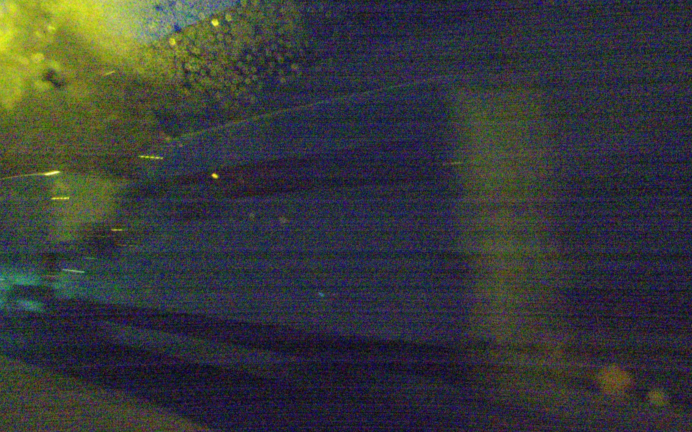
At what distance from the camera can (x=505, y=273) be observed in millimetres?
2418

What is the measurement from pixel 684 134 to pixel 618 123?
3.25 ft

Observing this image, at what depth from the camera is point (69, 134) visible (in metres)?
12.3

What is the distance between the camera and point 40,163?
12.1m

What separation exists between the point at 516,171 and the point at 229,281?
247 centimetres

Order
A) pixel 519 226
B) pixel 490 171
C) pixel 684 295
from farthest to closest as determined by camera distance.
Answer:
pixel 684 295 > pixel 519 226 > pixel 490 171

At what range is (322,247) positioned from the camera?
9.85ft

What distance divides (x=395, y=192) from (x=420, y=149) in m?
0.33

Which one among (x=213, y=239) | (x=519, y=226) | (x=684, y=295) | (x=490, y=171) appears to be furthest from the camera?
(x=684, y=295)

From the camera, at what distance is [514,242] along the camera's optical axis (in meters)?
2.47

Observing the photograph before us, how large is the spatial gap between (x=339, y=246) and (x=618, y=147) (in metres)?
6.98

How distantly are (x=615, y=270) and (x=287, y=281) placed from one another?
697cm

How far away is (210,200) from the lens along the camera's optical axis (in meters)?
3.69

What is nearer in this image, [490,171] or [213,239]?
[490,171]

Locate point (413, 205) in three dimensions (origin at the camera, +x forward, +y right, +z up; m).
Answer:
(2.57, 0.44, 0.06)

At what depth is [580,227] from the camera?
7.65m

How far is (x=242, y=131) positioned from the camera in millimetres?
3685

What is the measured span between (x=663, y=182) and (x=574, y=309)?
271 cm

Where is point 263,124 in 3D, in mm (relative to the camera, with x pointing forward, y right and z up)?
(3550, -743, 788)

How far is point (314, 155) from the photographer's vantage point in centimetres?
317

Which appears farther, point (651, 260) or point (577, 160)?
point (577, 160)

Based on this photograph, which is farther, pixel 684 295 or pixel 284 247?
pixel 684 295

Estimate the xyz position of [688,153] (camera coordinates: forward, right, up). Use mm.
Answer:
(6877, 5931, 1031)
